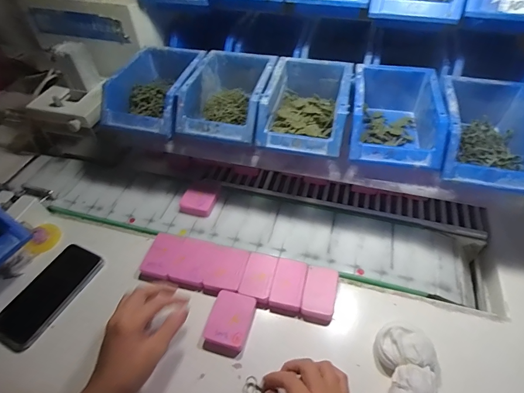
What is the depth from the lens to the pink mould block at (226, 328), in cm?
44.7
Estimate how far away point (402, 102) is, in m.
0.464
